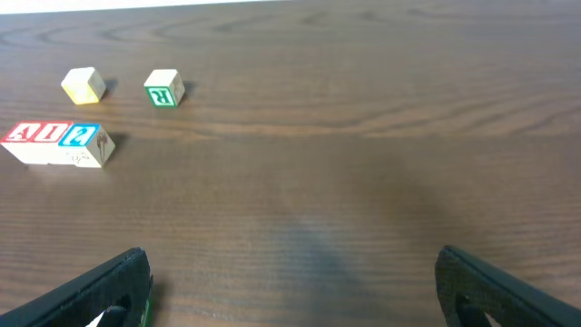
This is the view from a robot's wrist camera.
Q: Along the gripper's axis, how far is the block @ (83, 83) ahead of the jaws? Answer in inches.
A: Around 10.5 inches
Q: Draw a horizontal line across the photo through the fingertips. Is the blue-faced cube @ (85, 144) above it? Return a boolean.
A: True
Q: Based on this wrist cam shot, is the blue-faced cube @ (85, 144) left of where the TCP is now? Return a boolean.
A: True
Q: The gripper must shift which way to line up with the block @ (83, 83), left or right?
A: Left
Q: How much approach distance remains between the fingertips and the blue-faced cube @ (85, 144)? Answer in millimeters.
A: Around 174 millimeters
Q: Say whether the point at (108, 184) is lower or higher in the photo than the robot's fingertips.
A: Higher
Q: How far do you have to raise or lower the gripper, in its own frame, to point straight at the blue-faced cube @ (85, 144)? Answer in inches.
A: Down by 1.0 inches
